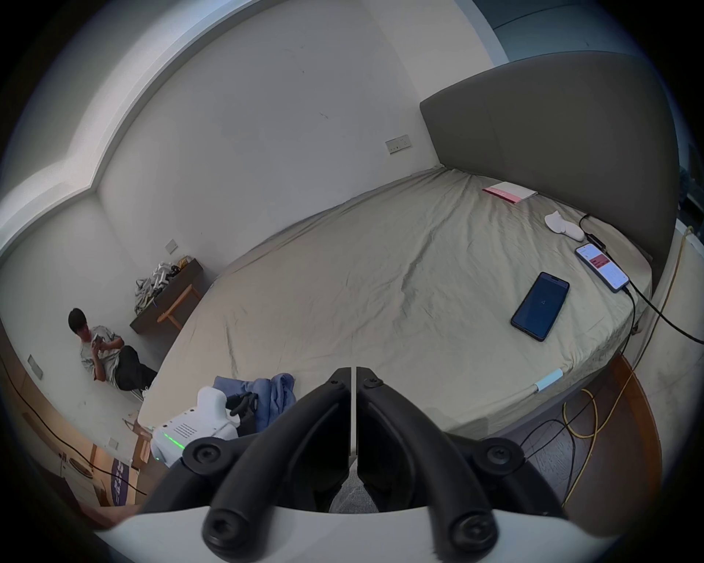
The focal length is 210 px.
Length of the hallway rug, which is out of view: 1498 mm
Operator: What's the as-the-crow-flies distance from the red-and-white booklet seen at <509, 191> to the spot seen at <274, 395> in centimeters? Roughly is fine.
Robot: Around 102 centimetres.
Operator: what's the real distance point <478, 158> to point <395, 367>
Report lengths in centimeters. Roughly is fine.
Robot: Just about 106 centimetres.
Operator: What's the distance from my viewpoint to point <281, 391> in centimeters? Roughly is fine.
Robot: Roughly 37 centimetres.
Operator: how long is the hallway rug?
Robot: The hallway rug is 1498 mm long.
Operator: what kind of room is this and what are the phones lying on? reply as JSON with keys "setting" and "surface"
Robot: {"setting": "bedroom", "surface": "bed with a fitted sheet"}
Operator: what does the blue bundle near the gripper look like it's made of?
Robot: Fabric
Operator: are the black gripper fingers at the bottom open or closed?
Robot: The gripper fingers are closed, or very nearly so.
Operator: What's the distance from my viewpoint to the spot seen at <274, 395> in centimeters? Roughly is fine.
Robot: The spot seen at <274, 395> sits about 36 centimetres away.
